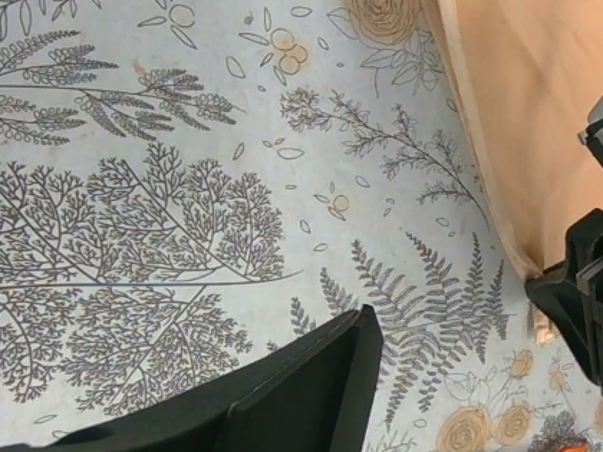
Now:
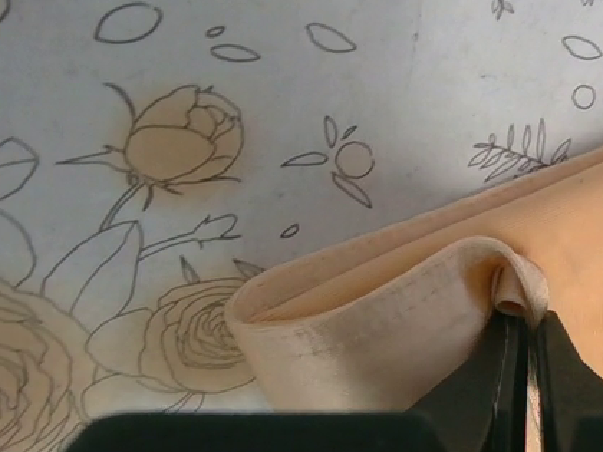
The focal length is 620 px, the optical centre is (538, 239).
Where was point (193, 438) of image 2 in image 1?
on the gripper
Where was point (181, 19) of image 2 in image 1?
out of view
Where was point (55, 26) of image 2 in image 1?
out of view
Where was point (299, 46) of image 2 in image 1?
out of view
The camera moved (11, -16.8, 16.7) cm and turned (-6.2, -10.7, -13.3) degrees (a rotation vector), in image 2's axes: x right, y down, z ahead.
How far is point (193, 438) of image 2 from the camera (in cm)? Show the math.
In image 1: it moves with the camera, so can't triangulate
Depth by eye ≈ 3.4 cm
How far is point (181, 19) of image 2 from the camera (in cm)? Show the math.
In image 1: out of view, so can't triangulate
Depth by eye ≈ 9.8 cm
